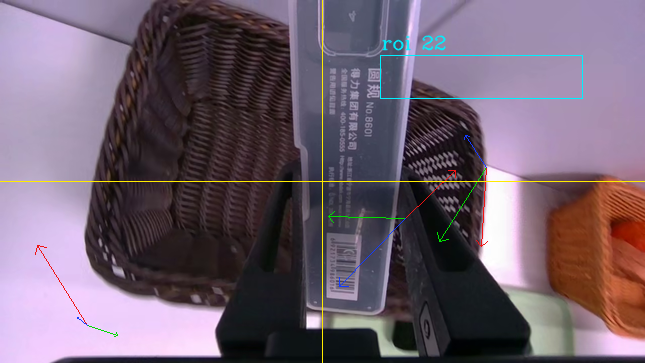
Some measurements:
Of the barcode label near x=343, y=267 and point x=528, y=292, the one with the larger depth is point x=528, y=292.
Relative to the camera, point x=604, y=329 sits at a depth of 0.505 m.
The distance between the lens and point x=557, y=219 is 0.472 m.
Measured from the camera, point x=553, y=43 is 0.232 m away.
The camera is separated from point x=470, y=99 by 0.312 m.
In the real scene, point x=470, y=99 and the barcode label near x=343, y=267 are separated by 0.236 m, point to point.
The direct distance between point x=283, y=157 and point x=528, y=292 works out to 0.391 m.
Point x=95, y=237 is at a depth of 0.178 m.
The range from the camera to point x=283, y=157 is 0.328 m.
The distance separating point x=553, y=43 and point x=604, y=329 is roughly 0.509 m.
